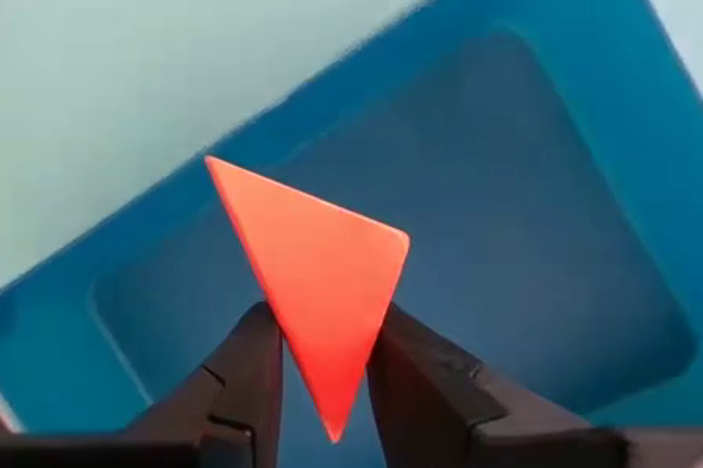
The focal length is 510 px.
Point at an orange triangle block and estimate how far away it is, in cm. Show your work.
Position in the image: (325, 253)
Opposite edges: (269, 300), (407, 237)
Span in pixels = sqrt((407 - 269)^2 + (300 - 237)^2) = 152 px
True span: about 3.0 cm
Distance from the camera = focal length * true span / span in pixels = 510 * 3.0 / 152 = 10.1 cm
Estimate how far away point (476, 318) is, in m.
0.22
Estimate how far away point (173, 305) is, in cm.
25.2
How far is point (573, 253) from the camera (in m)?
0.21
